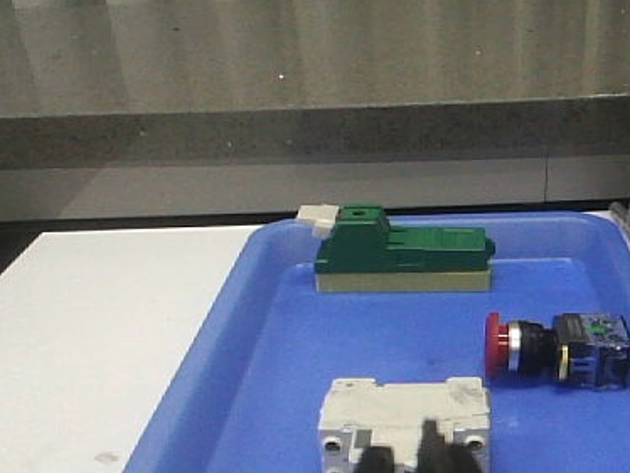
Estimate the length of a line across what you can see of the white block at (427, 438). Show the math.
Actual size ≈ 7.5 cm
Endpoints: (320, 438), (489, 438)
Size in pixels = 489 - 320 = 169 px
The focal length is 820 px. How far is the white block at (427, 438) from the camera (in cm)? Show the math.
Depth = focal length * actual size / size in pixels = 820 * 7.5 / 169 = 36.4 cm
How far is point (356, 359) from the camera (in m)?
0.49
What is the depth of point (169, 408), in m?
0.40
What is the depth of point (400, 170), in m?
0.67
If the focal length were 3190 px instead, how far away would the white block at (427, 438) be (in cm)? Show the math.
Depth = focal length * actual size / size in pixels = 3190 * 7.5 / 169 = 141.6 cm
